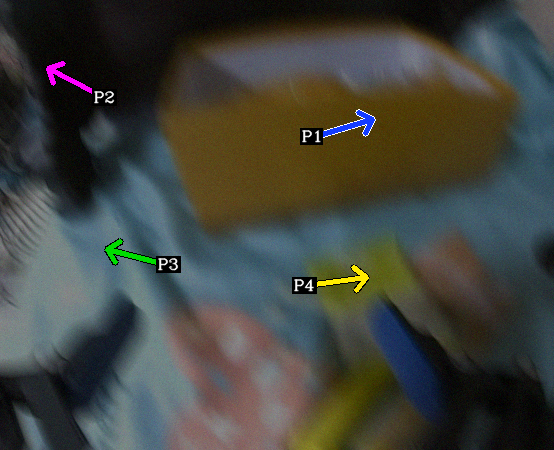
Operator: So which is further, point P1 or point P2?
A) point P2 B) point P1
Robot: A)
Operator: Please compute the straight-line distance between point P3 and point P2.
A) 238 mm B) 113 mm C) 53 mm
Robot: A)
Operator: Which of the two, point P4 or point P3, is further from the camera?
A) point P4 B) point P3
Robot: B)
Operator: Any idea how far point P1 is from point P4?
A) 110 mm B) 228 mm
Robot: A)
